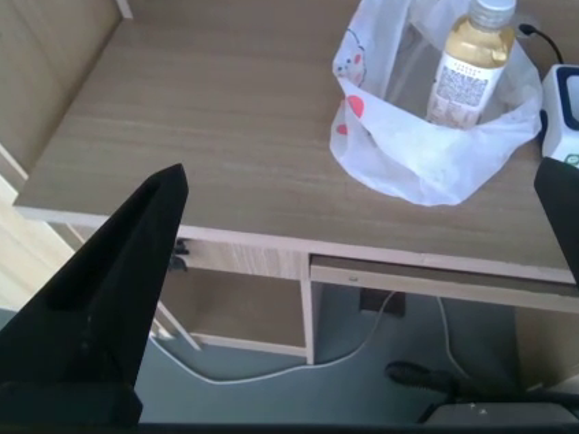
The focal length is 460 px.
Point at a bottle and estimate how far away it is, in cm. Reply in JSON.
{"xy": [479, 41], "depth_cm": 41.5}
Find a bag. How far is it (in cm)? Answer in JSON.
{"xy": [425, 162], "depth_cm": 43.1}
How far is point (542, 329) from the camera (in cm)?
97.8
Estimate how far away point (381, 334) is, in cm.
109.7
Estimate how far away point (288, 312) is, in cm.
101.0
